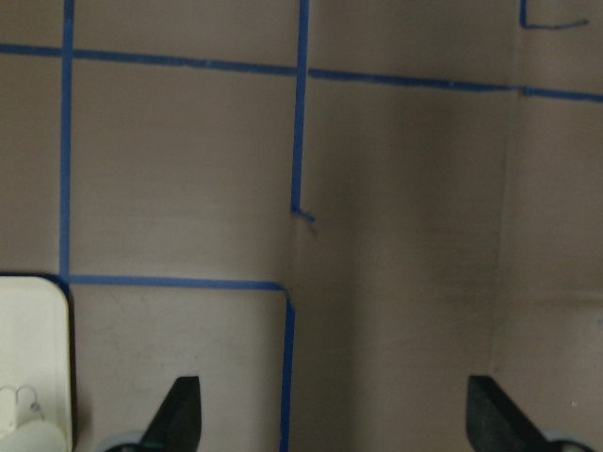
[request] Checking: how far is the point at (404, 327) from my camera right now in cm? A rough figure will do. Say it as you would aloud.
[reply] fifty centimetres
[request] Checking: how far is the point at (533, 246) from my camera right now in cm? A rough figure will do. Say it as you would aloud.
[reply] fifty-one centimetres
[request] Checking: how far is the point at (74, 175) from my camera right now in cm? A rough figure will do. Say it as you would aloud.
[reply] forty-six centimetres
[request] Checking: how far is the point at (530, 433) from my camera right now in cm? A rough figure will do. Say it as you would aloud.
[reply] eleven centimetres
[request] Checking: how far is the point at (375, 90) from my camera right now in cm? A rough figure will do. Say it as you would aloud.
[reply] forty-eight centimetres
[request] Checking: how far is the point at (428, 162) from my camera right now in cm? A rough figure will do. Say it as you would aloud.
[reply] forty-nine centimetres
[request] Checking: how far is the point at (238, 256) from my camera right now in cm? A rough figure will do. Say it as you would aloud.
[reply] forty-eight centimetres
